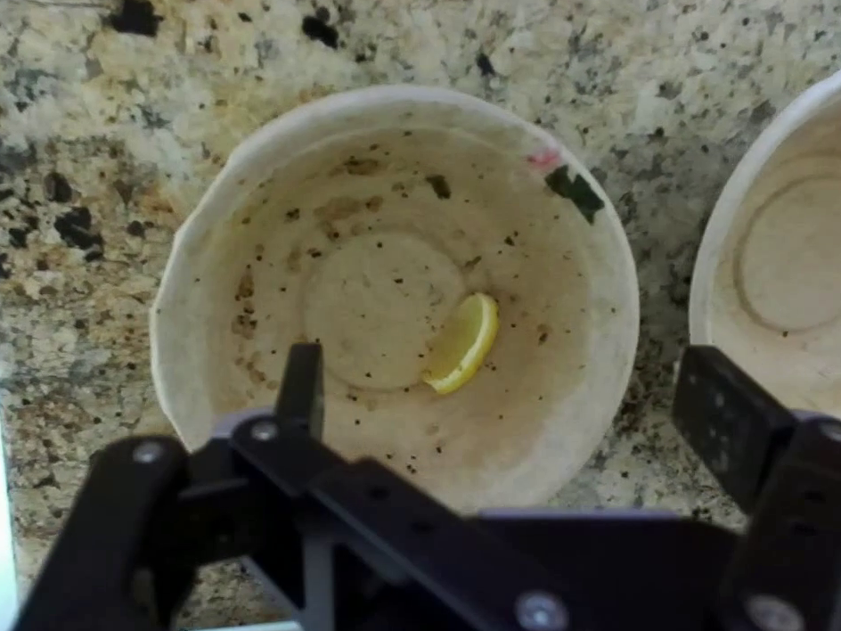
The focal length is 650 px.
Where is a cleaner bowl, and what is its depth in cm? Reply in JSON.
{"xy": [822, 252], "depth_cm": 35.6}
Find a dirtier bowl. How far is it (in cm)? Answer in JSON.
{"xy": [369, 296], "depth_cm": 32.3}
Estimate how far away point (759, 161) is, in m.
0.272
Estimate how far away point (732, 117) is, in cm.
33.0
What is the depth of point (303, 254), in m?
0.314
